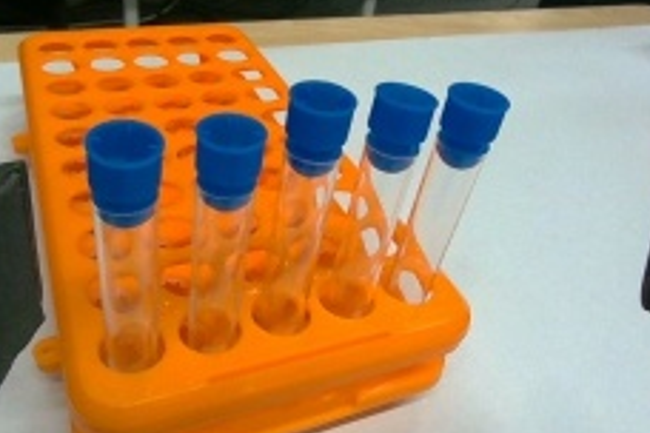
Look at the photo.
Give your best guess for how wide the blue cap @ (124, 141) is.
Answer: About 14 mm.
